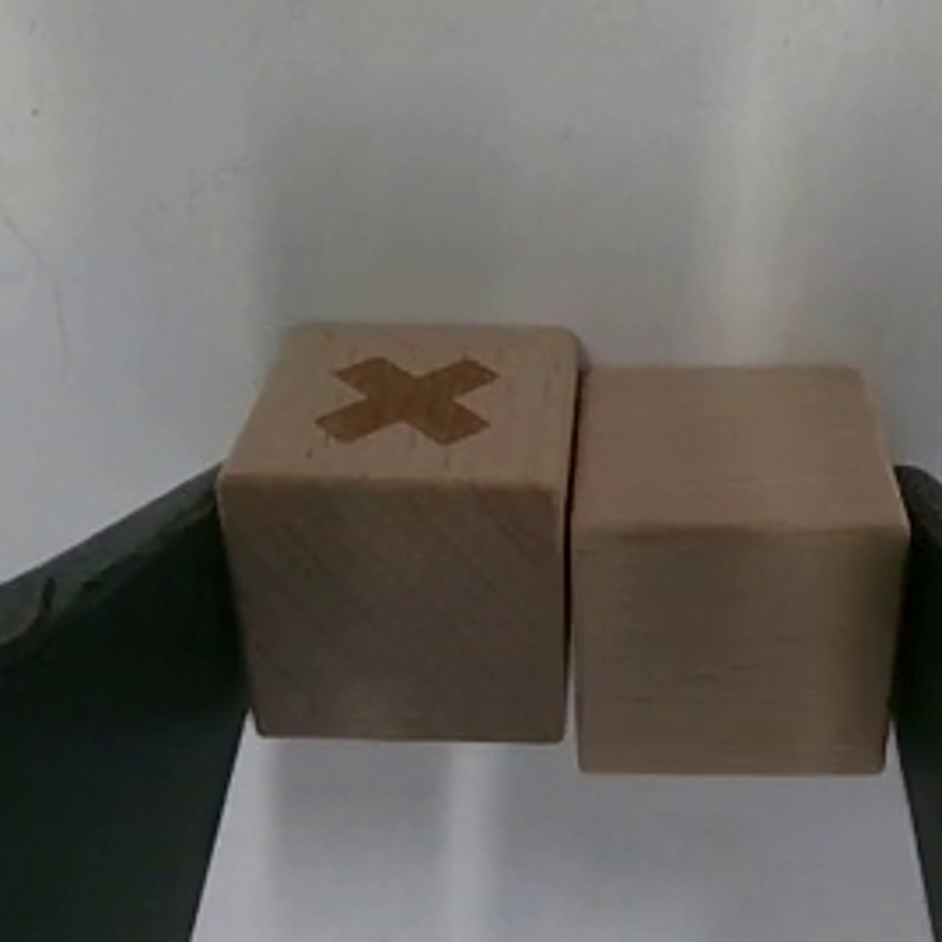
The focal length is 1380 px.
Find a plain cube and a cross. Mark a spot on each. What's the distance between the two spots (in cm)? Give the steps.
Plain cube: pixel (744, 537), depth ≈ 11.9 cm
Cross: pixel (425, 400), depth ≈ 12.9 cm
Difference in the image plane ≈ 3.1 cm
Depth difference = 12.9 - 11.9 = 1.0 cm
Total distance = √(difference in the image plane² + depth difference²) = √(3.1² + 1.0²) = 3.3 cm
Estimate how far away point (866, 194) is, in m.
0.136
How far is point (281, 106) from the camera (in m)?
0.133
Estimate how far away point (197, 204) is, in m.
0.138
